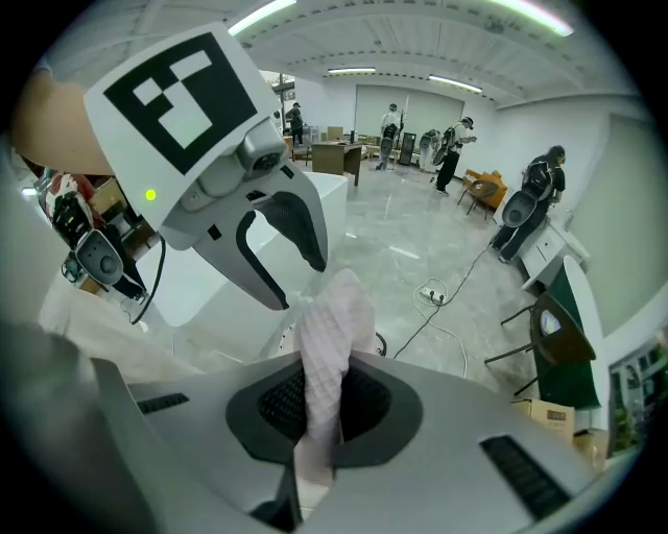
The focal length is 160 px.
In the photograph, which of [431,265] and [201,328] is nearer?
[201,328]

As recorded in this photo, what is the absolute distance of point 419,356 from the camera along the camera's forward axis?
33.35 inches

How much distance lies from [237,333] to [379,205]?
225.9 centimetres

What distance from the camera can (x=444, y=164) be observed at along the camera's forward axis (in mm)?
2395

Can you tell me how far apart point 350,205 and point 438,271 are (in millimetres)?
1434

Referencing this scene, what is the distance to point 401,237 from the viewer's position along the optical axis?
1.64m

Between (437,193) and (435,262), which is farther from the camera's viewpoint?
(437,193)

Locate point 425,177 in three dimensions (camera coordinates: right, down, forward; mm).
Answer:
(2538, -2504, 3445)

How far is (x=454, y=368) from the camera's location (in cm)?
76.5

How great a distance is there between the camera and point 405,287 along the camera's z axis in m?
1.20

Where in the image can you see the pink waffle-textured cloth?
(337, 312)

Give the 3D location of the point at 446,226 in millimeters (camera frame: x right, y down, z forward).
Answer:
(1610, -620, 1845)

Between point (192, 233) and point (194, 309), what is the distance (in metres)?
0.52

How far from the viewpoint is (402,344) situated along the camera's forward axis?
0.90 metres

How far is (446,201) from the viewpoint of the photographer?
2.46 meters

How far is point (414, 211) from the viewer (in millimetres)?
2086

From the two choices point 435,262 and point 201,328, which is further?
point 435,262

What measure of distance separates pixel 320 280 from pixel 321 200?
0.61 metres
